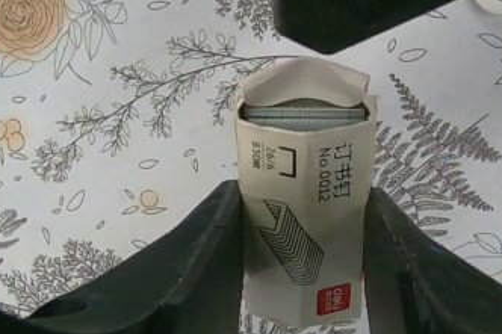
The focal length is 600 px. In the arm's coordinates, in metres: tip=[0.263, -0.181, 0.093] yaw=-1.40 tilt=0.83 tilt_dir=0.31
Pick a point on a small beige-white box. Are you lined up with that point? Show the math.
Small beige-white box: at (303, 180)
Spot straight below the gripper: (304, 197)
Error right in the picture ≈ 0.004 m
Error up in the picture ≈ 0.009 m
Picture right, in the arm's axes = (cos(yaw), sin(yaw)) = (cos(-1.40), sin(-1.40)) = (0.170, -0.985)
Picture up, in the arm's axes = (-sin(yaw), cos(yaw)) = (0.985, 0.170)
Move = error right × picture right + error up × picture up = 0.004 × (0.170, -0.985) + 0.009 × (0.985, 0.170) = (0.010, -0.002) m
New position = tip + move = (0.263, -0.181) + (0.010, -0.002) = (0.273, -0.183) m
Length of the move = √(0.010² + (-0.002)²) = 0.010 m
Lined up (within 0.02 m)? 0.010 < 0.02, so yes
